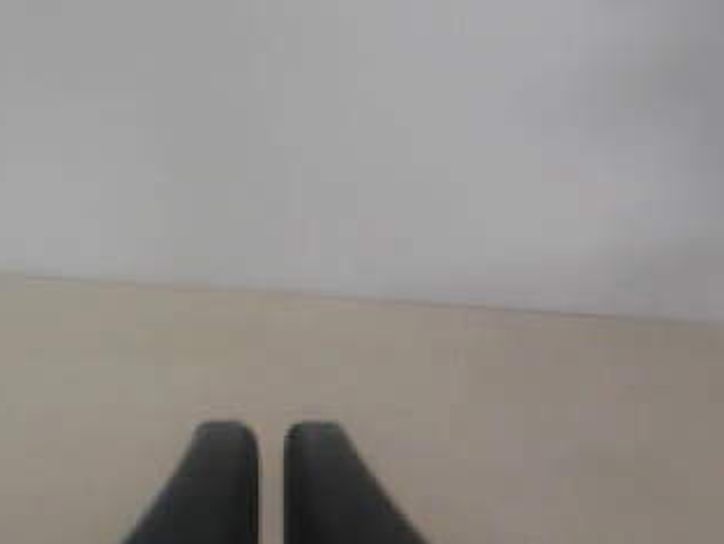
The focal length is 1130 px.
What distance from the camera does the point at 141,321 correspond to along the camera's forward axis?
0.619 m

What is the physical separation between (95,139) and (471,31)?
0.699 ft

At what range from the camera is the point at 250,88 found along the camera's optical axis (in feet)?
1.990

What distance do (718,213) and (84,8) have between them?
0.358 metres

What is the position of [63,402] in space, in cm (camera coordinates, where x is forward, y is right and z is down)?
(53.5, -14.2, 6.2)

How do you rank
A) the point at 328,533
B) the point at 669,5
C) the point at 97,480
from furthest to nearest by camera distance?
the point at 669,5
the point at 97,480
the point at 328,533

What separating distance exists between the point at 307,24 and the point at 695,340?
27.3 centimetres

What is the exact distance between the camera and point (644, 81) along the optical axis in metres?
0.602

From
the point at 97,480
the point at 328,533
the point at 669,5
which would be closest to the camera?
the point at 328,533

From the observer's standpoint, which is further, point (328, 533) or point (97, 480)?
point (97, 480)

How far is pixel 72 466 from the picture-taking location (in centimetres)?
48.8

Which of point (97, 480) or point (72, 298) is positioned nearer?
point (97, 480)

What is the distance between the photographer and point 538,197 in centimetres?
63.0

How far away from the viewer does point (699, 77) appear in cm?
60.0

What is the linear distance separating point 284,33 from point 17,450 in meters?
0.253

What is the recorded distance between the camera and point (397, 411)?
0.549 metres

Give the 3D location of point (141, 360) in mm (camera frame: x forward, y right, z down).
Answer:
(578, -113, 46)

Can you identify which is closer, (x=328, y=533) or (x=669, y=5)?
(x=328, y=533)

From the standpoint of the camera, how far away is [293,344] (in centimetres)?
60.5

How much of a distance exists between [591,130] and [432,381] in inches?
6.32

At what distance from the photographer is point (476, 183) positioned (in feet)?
2.058

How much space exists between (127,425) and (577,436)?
0.208 m

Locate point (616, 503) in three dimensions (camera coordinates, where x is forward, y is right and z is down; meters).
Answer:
(0.492, 0.107, 0.097)
